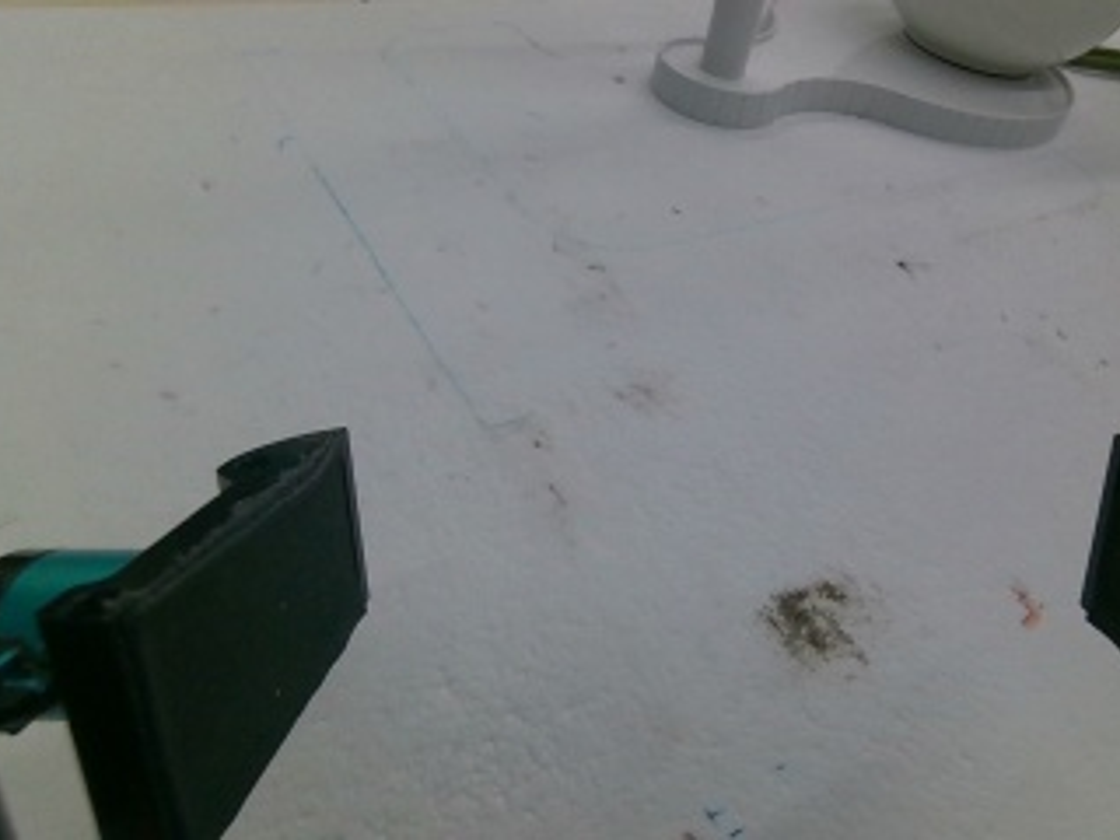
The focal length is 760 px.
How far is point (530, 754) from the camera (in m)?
0.138
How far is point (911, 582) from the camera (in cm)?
18.0
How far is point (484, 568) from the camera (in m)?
0.162
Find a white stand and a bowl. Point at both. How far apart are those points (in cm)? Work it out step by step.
White stand: at (880, 82), depth ≈ 35.8 cm
Bowl: at (1048, 43), depth ≈ 36.9 cm
Gap across the image ≈ 8.9 cm
Depth gap = 36.9 − 35.8 = 1.1 cm
Total distance = √(gap across the image² + depth gap²) = √(8.9² + 1.1²) = 9.0 cm
